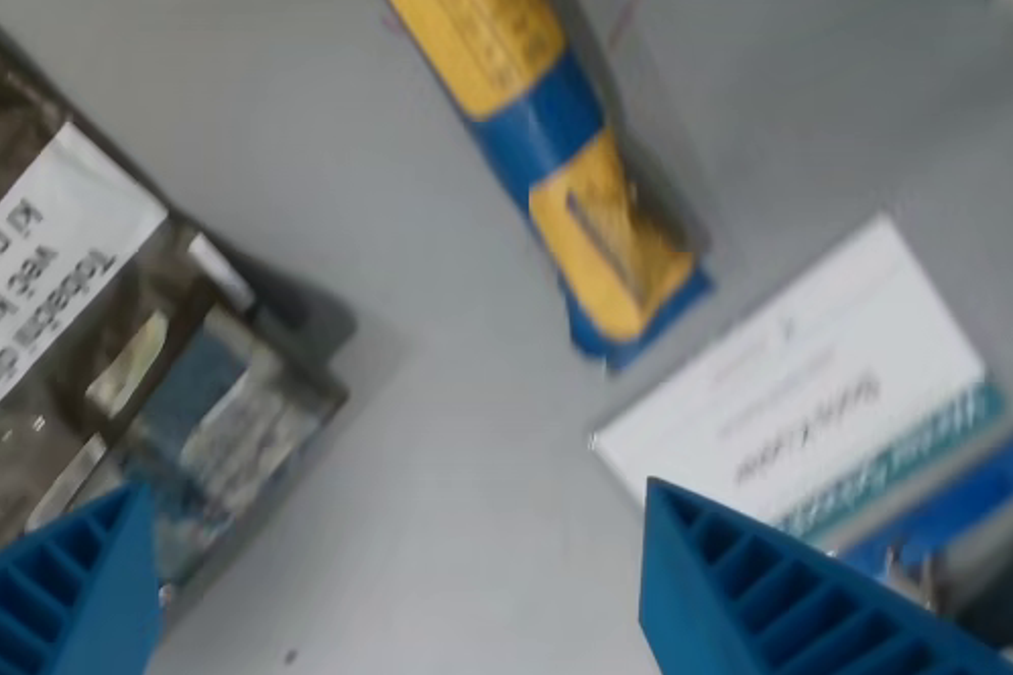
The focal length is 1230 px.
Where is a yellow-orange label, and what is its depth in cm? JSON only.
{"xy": [623, 267], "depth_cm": 32.5}
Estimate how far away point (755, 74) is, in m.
0.335
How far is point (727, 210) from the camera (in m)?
0.349
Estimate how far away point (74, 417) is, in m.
0.364
